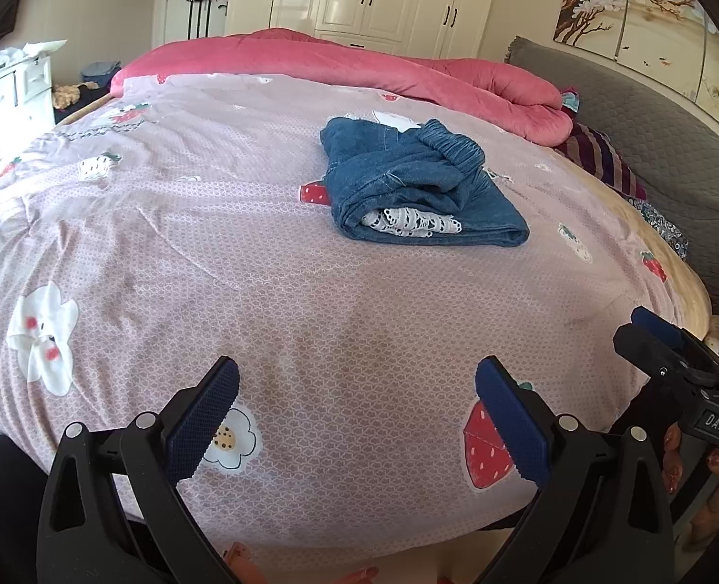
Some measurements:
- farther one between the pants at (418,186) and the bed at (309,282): the pants
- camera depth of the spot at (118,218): 177 mm
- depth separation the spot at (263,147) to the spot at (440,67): 587 mm
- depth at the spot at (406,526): 113 mm
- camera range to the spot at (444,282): 201 mm
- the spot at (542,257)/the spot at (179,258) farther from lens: the spot at (542,257)
